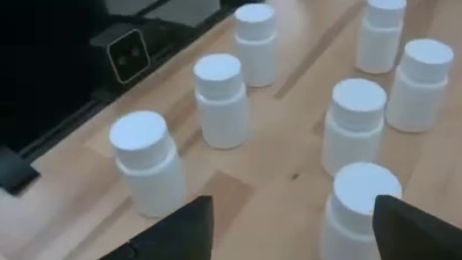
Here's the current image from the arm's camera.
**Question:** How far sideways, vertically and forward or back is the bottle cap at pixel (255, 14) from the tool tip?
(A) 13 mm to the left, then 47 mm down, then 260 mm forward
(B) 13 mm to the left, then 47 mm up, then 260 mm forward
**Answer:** B

